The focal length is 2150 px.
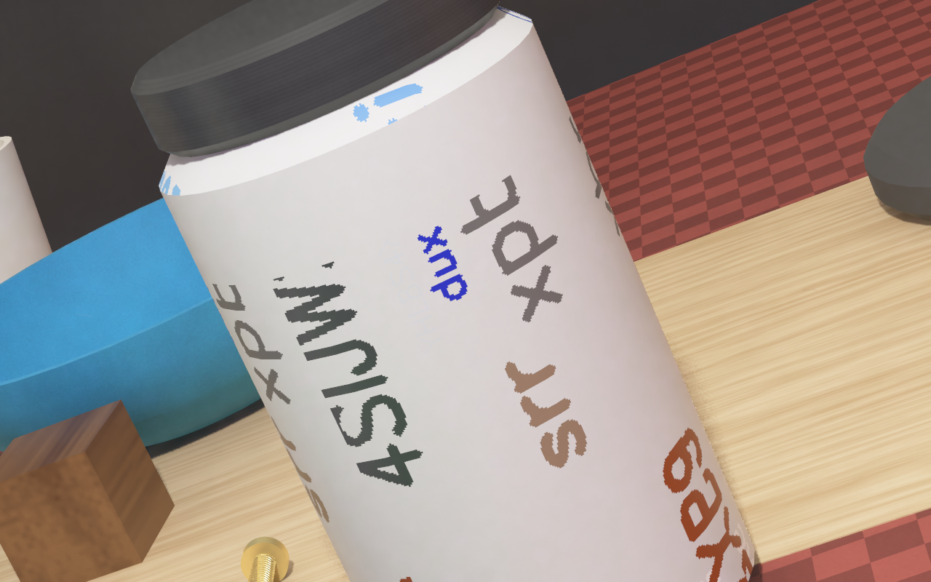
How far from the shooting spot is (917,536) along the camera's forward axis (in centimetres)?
40.7

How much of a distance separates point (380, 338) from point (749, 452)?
0.135 m

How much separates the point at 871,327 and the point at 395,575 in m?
0.170

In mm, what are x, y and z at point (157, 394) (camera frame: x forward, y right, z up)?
(614, -88, -30)

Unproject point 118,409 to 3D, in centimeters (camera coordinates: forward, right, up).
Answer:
(59.0, -9.5, -3.2)

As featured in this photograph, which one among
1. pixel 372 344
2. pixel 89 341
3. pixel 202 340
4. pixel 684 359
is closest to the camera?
pixel 372 344

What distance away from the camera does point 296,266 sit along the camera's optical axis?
36.6 cm

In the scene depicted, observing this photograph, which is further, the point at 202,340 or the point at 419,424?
the point at 202,340

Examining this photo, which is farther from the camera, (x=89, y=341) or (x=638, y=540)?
(x=89, y=341)

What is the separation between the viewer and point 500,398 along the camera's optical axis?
1.217ft

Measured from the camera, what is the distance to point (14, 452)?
1.930ft

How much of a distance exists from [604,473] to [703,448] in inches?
1.19

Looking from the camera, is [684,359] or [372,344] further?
[684,359]

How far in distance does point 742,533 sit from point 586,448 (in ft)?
0.158

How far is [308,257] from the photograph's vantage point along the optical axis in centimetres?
36.4

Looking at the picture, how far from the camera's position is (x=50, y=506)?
568 mm

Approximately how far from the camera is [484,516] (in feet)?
1.235

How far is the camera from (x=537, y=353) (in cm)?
37.2

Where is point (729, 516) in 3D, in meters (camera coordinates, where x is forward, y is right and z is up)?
(0.405, 0.050, -0.042)

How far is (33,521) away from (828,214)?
232mm

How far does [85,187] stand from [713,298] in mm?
514

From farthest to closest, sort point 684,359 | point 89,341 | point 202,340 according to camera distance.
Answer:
point 89,341
point 202,340
point 684,359

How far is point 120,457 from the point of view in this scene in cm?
58.0
